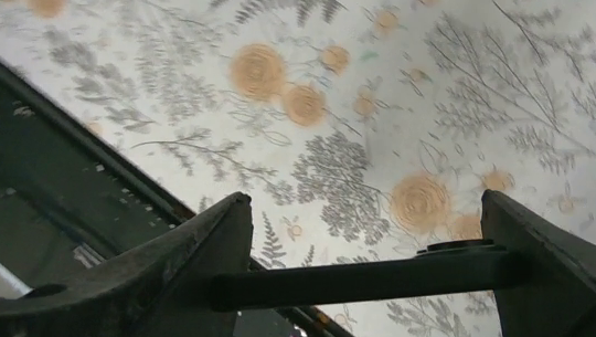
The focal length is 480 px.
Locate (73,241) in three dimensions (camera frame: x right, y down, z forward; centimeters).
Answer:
(-17.2, 5.6, 40.3)

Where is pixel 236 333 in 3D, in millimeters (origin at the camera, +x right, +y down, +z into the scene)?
(-44, 124, 379)

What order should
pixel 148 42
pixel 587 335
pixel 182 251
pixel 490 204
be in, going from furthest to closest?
pixel 148 42 → pixel 490 204 → pixel 182 251 → pixel 587 335

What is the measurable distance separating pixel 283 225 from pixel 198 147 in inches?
3.36

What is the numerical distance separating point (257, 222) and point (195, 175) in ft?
0.191

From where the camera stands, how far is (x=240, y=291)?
116mm

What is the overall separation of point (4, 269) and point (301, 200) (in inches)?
10.07

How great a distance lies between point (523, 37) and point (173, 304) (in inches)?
11.05

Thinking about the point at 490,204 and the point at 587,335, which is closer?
the point at 587,335

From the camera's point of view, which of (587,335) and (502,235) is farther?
(502,235)

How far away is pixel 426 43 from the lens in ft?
1.010

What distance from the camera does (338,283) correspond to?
10.9cm

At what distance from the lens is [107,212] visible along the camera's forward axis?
0.394 m

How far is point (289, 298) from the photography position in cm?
11.3

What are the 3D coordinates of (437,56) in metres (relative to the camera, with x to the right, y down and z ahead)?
(0.094, -0.075, 0.307)

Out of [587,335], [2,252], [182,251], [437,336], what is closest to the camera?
[587,335]

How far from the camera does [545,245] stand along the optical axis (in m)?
0.092

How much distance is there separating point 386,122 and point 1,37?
1.001ft

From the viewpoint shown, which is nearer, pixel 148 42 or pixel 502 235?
pixel 502 235

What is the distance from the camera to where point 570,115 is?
0.946ft

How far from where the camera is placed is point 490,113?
30.3 centimetres

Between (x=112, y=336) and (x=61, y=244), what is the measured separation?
367mm

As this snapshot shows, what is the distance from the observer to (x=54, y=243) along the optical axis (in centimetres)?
40.7
